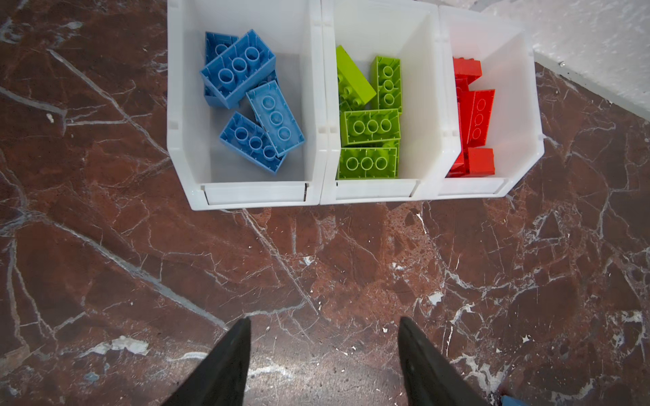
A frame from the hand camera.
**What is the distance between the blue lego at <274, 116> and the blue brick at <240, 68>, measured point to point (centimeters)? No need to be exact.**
Roughly 5 cm

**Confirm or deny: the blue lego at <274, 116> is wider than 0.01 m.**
Yes

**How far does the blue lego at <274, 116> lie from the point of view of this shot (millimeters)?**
Roughly 229 mm

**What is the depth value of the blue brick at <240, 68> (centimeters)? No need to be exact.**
Roughly 22 cm

